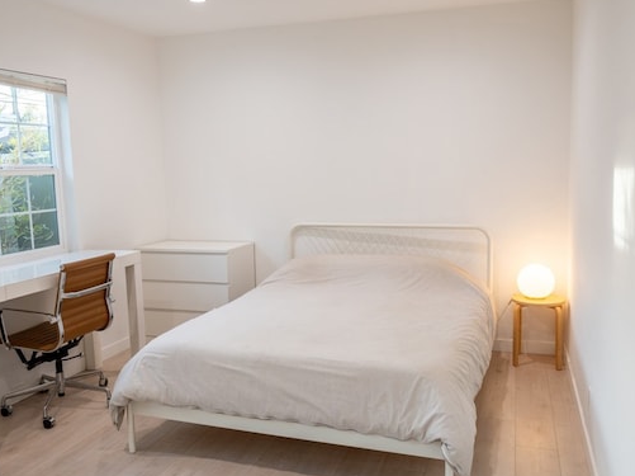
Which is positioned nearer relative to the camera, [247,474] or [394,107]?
[247,474]

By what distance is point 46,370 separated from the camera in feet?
12.6

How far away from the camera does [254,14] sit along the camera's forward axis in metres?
4.13

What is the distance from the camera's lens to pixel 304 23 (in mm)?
4402

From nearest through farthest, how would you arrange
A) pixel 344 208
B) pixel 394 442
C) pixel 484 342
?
pixel 394 442
pixel 484 342
pixel 344 208

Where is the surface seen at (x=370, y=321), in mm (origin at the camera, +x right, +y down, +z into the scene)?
(288, 451, 3144)

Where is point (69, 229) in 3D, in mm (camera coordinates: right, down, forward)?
(-1690, -60, 4009)

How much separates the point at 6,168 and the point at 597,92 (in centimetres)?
331

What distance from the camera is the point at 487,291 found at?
3959 millimetres

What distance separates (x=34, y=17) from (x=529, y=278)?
140 inches

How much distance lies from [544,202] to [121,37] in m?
3.31

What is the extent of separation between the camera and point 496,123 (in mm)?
4047

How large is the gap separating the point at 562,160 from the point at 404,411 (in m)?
2.38

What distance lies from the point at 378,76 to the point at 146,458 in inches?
117

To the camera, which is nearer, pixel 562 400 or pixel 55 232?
pixel 562 400

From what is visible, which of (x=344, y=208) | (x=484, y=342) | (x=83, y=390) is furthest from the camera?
(x=344, y=208)

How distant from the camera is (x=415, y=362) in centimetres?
247

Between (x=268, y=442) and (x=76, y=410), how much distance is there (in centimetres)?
123

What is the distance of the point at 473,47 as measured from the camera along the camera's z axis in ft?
13.2

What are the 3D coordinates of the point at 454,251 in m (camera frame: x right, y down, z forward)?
(0.99, 0.10, 4.21)

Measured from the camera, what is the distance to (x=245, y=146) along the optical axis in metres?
4.71

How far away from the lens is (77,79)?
401 cm

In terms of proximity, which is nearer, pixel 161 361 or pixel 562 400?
pixel 161 361
